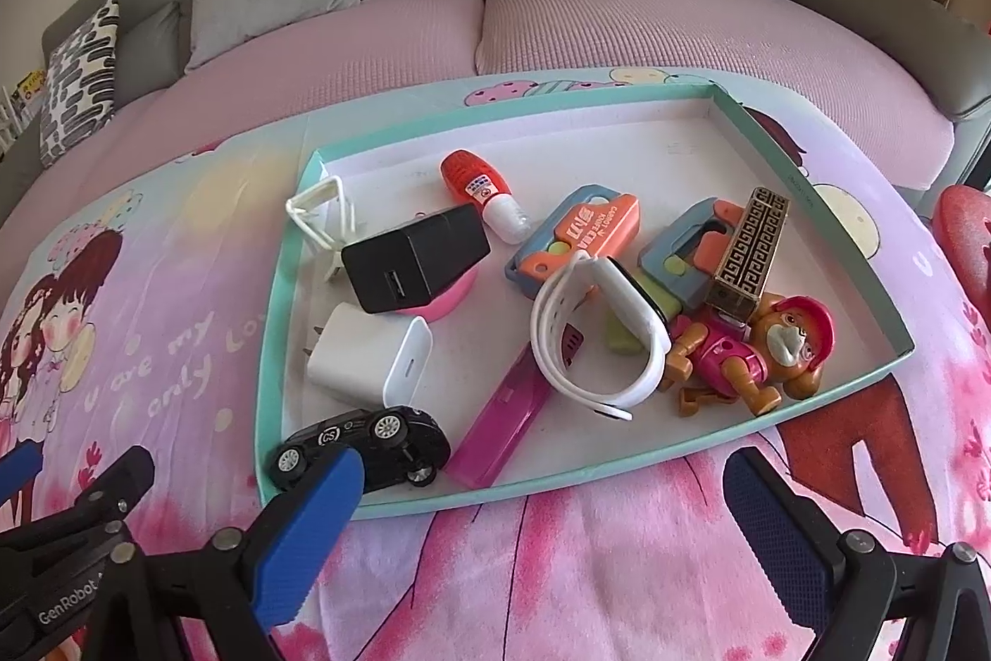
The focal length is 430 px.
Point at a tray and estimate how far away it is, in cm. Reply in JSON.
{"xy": [674, 146], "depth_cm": 26.8}
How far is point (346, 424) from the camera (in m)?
0.149
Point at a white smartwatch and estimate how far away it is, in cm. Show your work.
Position in the image: (561, 295)
Edge pixels: (553, 387), (642, 292)
Apparent span = sqrt((642 - 553)**2 + (387 - 292)**2) = 130 px
True span ~ 4.6 cm
Distance = focal length * true span / apparent span = 430 * 4.6 / 130 = 15.2 cm
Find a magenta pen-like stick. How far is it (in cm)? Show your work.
Position in the image: (522, 394)
Edge pixels: (484, 407), (524, 433)
Apparent span = sqrt((524 - 484)**2 + (433 - 407)**2) = 48 px
True span ~ 1.9 cm
Distance = focal length * true span / apparent span = 430 * 1.9 / 48 = 17.0 cm
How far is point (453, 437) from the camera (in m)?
0.173
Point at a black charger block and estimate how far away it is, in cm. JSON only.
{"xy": [396, 270], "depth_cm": 15.8}
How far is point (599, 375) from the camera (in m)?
0.183
